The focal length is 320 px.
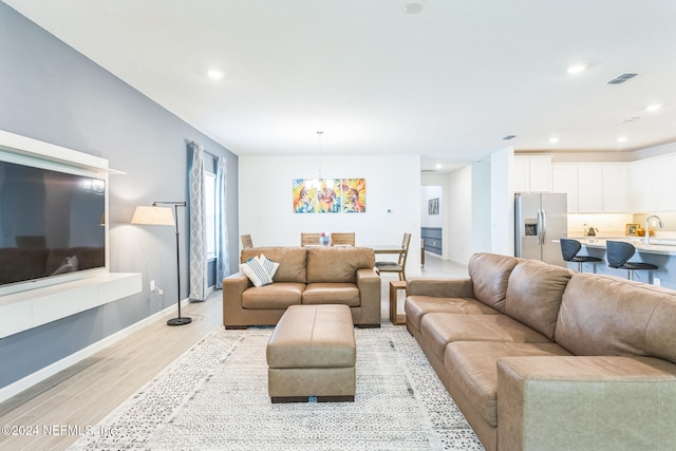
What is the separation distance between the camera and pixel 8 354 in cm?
218

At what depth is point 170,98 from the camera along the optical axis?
3.86m

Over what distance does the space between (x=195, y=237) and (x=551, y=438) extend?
4.53 metres

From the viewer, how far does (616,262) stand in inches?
155

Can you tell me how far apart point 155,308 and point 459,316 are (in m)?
3.46

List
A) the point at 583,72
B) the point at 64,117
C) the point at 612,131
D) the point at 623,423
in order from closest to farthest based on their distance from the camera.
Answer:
the point at 623,423 < the point at 64,117 < the point at 583,72 < the point at 612,131

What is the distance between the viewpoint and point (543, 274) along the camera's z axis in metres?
2.22

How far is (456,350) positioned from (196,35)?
293 centimetres

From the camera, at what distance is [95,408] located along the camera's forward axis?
6.74 ft

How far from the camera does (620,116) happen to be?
456cm

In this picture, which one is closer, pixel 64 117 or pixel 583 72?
pixel 64 117

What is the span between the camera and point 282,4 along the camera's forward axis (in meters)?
2.19

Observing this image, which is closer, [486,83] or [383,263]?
[486,83]

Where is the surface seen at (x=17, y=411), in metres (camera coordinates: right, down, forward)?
(-2.00, 1.16, 2.02)

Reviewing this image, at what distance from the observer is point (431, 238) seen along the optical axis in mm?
11078

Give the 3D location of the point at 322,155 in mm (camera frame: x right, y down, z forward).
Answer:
(-337, -1534, 7125)

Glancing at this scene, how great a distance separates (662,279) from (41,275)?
20.3 feet

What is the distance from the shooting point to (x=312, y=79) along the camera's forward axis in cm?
333

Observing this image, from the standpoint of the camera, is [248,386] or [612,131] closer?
[248,386]

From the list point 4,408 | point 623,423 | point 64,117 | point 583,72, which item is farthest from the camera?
point 583,72

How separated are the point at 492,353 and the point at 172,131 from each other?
448 centimetres

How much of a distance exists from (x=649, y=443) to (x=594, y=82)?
3.57 metres

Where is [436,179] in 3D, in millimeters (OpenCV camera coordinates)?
(3033, -1427, 9945)
